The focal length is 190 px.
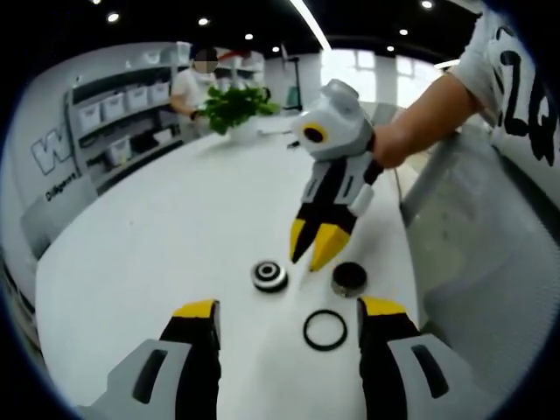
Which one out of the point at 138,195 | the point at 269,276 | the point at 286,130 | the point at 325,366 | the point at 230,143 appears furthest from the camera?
the point at 286,130

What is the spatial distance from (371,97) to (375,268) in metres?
5.19

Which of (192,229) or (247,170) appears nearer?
(192,229)

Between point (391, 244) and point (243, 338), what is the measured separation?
0.24m

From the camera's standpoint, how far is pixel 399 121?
0.20m

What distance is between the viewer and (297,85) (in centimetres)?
175.3

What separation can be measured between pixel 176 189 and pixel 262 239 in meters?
0.36

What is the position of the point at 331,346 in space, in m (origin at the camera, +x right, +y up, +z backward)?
(0.044, -0.127, -0.145)

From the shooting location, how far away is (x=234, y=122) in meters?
0.73

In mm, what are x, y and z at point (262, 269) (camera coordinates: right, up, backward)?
(-27, -63, -214)

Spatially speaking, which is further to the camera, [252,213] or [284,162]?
[284,162]

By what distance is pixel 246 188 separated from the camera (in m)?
0.43

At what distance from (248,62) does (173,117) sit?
225.6cm

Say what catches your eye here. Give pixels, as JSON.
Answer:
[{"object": "ring", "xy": [325, 329]}]

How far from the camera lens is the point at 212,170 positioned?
0.57 metres

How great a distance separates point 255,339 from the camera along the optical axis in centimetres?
15.8

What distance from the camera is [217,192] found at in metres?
0.43

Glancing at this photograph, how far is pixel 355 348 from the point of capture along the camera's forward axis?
0.458ft
